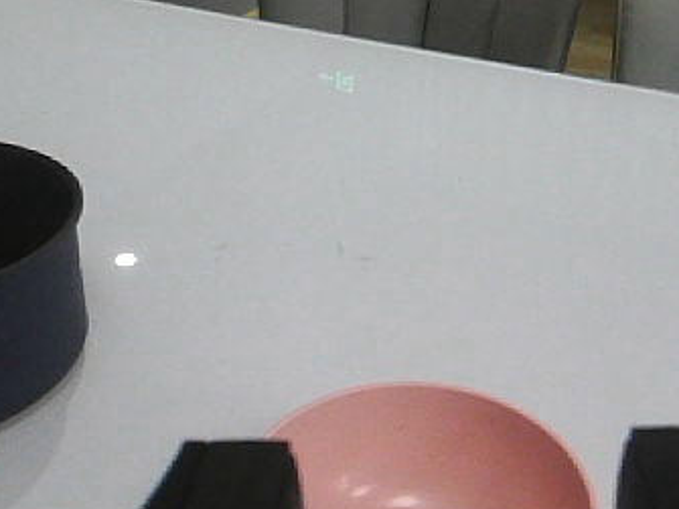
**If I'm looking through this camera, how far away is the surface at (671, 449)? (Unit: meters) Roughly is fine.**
around 0.10 meters

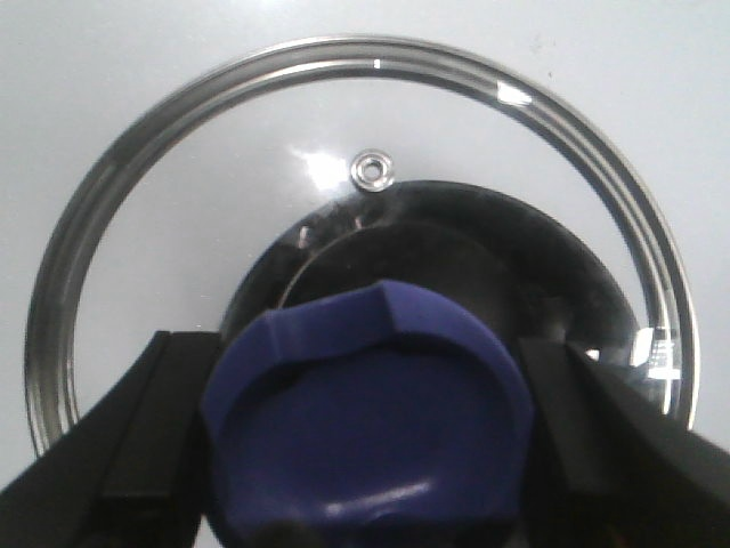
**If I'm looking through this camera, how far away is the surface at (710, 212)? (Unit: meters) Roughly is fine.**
around 0.31 meters

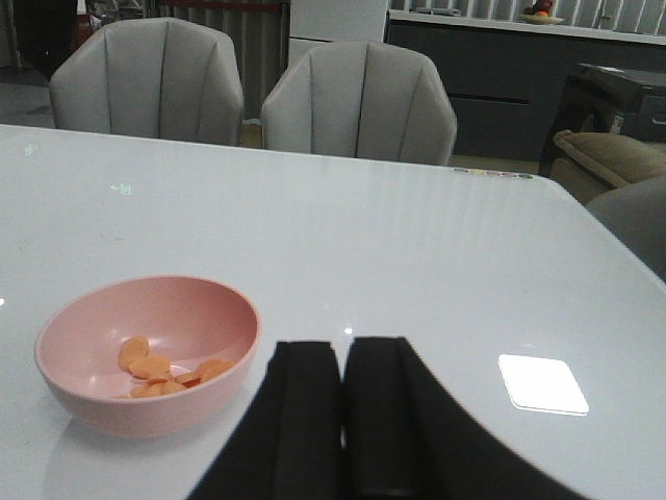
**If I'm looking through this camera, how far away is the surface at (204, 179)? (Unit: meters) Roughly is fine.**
around 0.76 meters

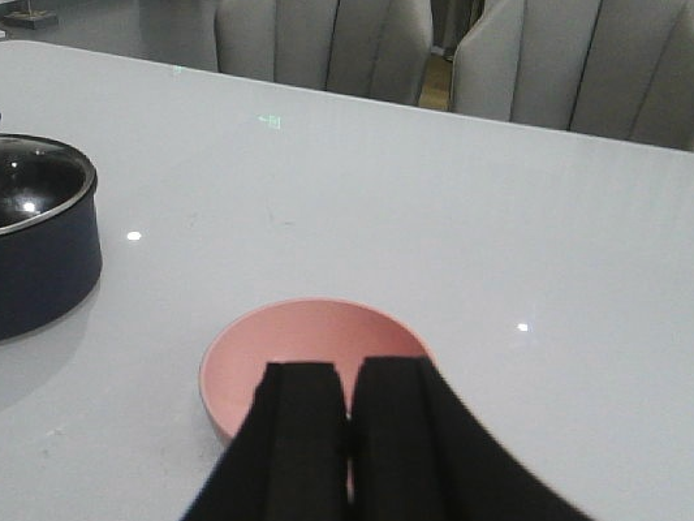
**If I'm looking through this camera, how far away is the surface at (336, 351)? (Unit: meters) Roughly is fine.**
around 0.43 meters

